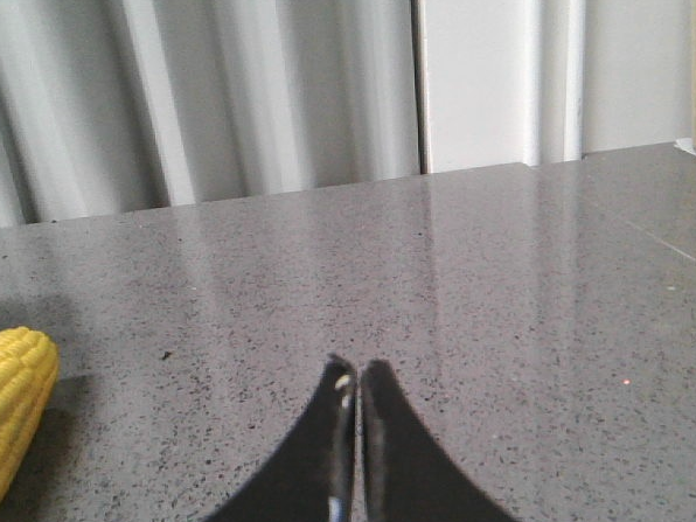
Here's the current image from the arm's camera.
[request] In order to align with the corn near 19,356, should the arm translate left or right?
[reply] left
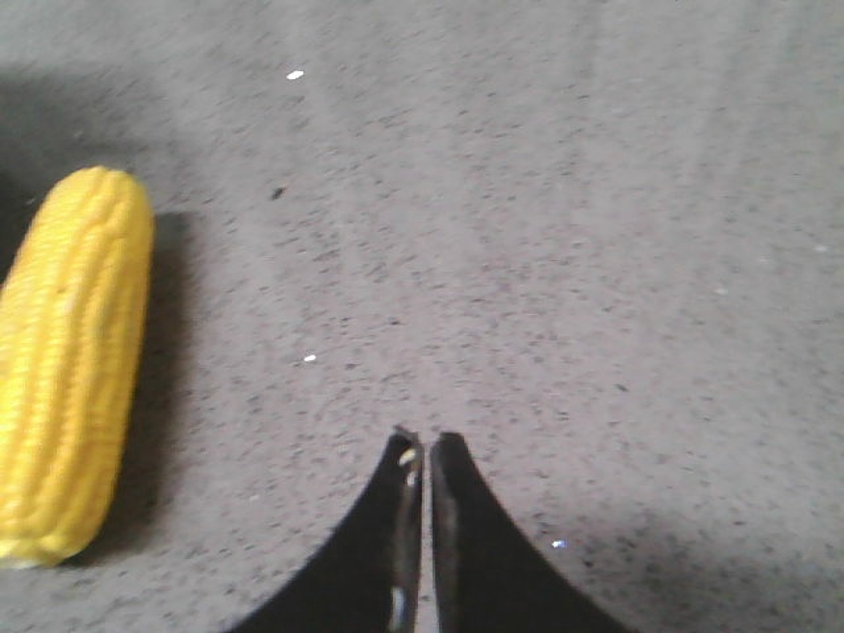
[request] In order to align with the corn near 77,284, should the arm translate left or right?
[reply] left
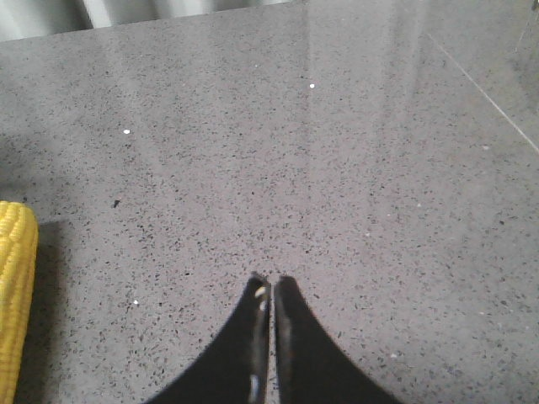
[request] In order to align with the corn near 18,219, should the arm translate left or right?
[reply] left
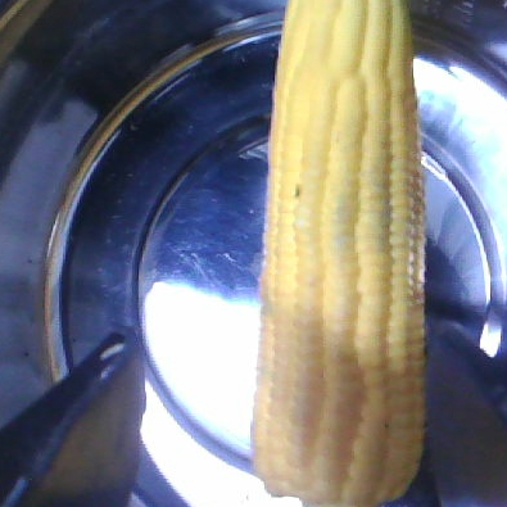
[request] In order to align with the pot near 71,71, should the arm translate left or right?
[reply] left
